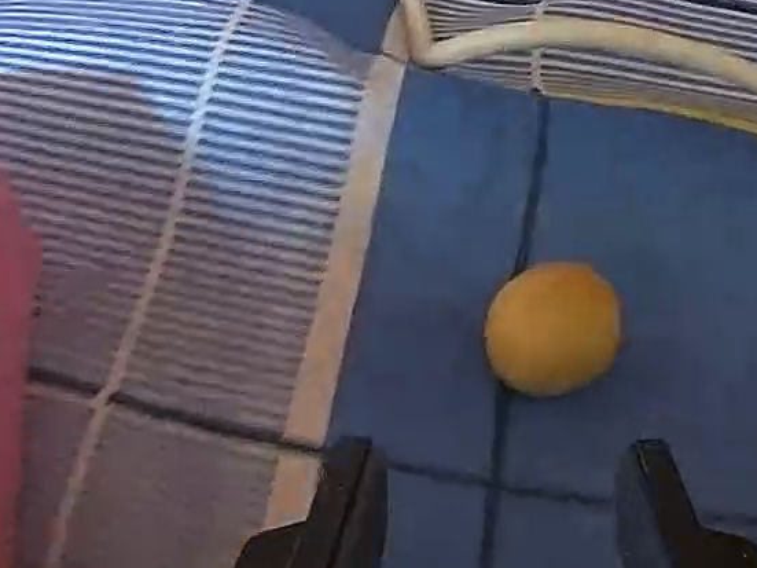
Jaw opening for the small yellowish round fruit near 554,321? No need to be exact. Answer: 26 millimetres
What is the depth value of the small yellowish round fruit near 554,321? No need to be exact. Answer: 161 millimetres
